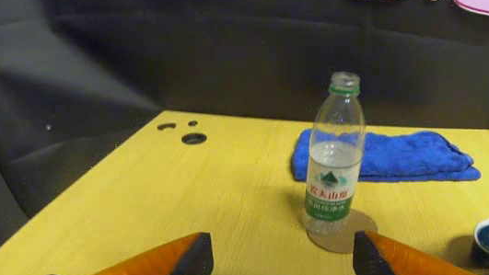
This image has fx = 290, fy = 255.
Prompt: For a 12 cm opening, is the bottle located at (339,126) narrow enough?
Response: yes

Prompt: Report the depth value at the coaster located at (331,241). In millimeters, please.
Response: about 341 mm

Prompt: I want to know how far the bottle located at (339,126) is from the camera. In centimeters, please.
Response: about 30.2 cm

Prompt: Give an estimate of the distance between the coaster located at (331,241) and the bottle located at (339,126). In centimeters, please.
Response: about 18.6 cm

